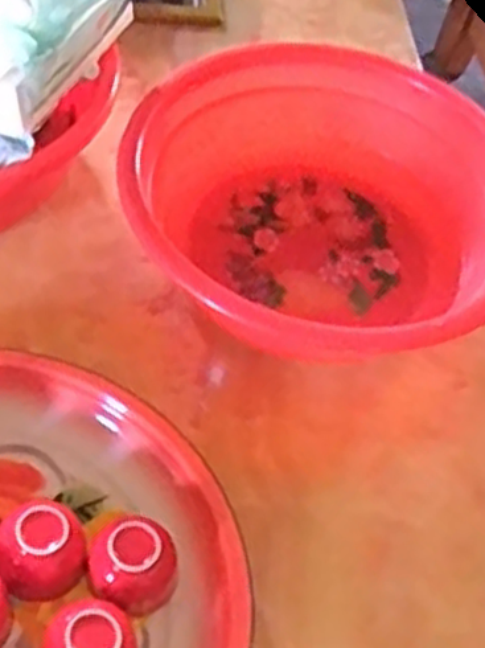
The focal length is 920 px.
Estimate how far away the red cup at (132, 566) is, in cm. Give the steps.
Edges: (135, 514), (135, 616)
True size ≈ 6.1 cm
Size in pixels = 616 - 514 = 102 px
Distance from the camera = focal length * true size / size in pixels = 920 * 6.1 / 102 = 55.0 cm
